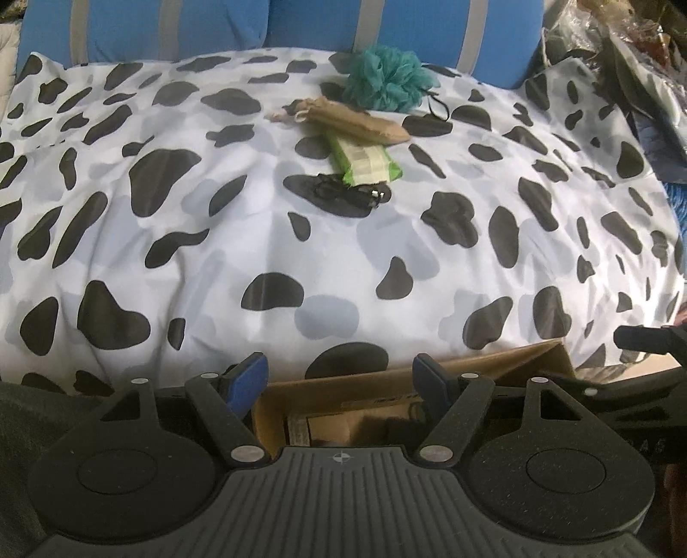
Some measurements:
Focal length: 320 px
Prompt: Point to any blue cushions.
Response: (214, 25)

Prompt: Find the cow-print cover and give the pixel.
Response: (266, 240)

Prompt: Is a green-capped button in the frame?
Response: No

